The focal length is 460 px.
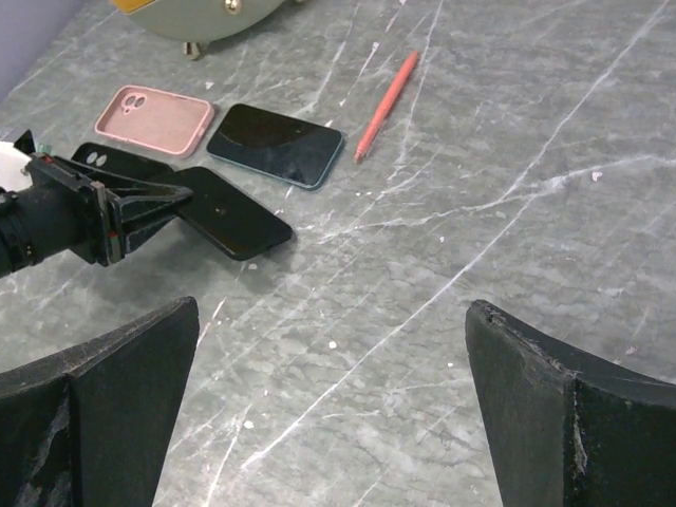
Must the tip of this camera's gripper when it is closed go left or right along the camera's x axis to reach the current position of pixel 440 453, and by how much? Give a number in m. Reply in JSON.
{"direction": "right", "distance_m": 0.078}

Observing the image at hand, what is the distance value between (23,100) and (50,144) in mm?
117

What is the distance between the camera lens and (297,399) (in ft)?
1.24

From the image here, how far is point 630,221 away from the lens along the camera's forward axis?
1.189ft

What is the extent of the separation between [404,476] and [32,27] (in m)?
0.79

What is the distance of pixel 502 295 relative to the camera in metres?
0.37

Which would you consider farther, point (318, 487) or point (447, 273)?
point (447, 273)

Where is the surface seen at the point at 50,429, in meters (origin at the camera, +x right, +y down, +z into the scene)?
(-0.048, 0.030, 0.078)

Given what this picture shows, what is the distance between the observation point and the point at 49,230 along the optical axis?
0.36 metres

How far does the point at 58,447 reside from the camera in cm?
8.0

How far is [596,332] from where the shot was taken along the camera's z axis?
337 millimetres

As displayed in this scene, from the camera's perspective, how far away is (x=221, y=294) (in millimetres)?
438

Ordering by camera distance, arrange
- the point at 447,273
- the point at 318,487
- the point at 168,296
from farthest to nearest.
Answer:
the point at 168,296 > the point at 447,273 > the point at 318,487

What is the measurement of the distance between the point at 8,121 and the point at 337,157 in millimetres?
496

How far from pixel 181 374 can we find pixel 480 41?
469 millimetres

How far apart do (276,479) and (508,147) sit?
0.35 m

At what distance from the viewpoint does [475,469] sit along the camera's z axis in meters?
0.32

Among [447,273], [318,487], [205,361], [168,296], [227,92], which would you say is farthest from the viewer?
[227,92]

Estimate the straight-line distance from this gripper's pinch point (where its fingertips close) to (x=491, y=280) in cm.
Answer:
25.9

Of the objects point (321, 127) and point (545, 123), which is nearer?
point (545, 123)

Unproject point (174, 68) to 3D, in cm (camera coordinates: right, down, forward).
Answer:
(-20.9, -23.8, 59.0)

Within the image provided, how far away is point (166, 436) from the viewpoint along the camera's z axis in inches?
4.93

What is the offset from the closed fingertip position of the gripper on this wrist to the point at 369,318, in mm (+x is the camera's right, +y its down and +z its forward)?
(29, 37, 240)

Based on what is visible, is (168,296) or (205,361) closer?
(205,361)

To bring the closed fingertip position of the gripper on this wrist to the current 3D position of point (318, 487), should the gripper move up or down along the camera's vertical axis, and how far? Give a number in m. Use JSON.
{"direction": "down", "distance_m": 0.160}

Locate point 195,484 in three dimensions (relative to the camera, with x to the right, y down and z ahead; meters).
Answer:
(-0.115, 0.188, 0.374)

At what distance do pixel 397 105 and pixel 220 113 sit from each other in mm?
209
